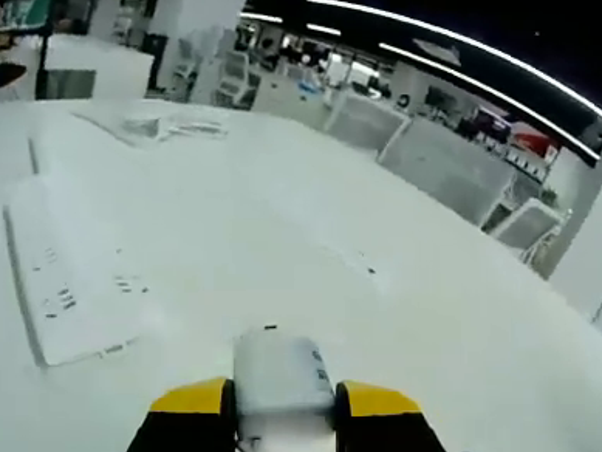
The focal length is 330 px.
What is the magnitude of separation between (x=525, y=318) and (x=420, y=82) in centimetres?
492.1

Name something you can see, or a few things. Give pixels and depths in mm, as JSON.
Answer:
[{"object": "charger", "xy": [282, 373], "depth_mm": 111}, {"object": "strip", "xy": [67, 280], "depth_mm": 182}]

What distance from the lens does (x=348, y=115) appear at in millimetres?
1751

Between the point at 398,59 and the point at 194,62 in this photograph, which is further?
the point at 398,59

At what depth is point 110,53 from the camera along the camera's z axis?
163.4cm

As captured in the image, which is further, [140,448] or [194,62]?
[194,62]

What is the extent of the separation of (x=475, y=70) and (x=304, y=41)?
269.7 centimetres

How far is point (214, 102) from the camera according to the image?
352.2cm

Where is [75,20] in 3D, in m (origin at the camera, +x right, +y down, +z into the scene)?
(-3.588, -3.410, 3.581)

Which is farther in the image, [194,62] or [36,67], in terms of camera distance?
[194,62]

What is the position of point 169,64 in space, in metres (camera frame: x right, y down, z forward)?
(-1.828, -2.319, 3.976)

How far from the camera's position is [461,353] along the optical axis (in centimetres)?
30.4

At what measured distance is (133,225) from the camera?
29.3cm

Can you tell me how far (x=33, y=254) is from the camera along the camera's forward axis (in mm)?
182

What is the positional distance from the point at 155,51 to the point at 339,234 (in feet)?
15.271

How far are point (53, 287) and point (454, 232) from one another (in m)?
0.709

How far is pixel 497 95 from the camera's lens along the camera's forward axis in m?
3.897

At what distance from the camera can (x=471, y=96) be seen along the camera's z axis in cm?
422.2
